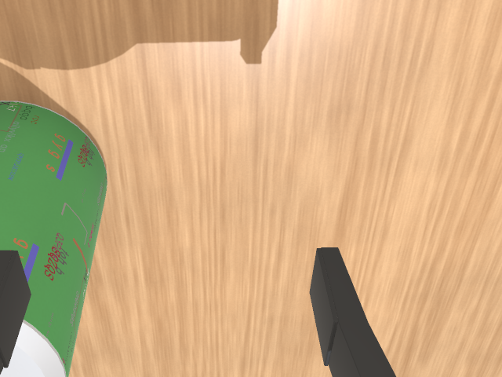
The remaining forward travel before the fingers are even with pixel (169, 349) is 0.098 meters.
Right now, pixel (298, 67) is 0.115 meters from the gripper tips.
